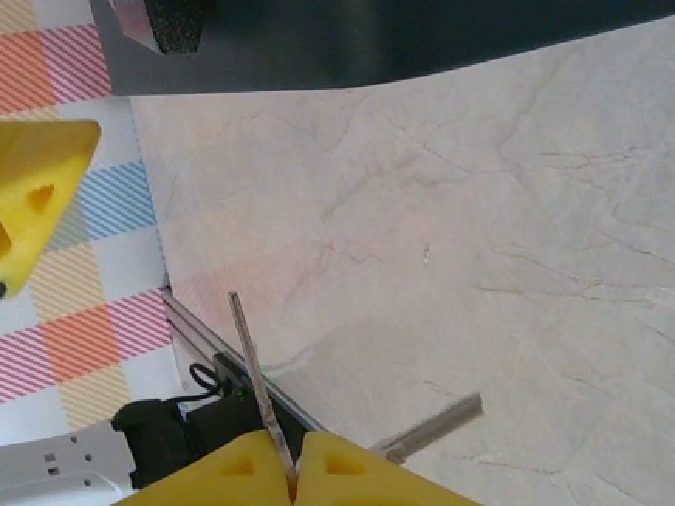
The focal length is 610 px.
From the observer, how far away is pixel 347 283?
1.201 ft

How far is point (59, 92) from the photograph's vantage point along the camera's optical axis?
70.0cm

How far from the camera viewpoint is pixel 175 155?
1.935 feet

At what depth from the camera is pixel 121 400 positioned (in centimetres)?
82.5

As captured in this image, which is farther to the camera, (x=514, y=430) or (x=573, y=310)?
(x=514, y=430)

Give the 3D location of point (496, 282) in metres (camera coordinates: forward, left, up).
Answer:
(0.257, -0.065, -0.012)

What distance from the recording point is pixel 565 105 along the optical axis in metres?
0.205

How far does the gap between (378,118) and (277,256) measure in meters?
0.176

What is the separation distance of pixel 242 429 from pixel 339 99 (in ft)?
1.071

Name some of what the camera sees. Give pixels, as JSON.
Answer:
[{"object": "key", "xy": [256, 378]}]

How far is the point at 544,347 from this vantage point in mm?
244

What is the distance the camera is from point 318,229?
37.8 cm

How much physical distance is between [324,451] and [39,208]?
79mm

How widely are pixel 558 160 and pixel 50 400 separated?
75.3cm

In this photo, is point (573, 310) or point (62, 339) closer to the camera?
point (573, 310)

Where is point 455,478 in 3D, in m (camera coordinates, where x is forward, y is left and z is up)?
(0.324, -0.061, -0.117)

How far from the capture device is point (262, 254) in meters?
0.465

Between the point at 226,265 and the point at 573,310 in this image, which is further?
the point at 226,265
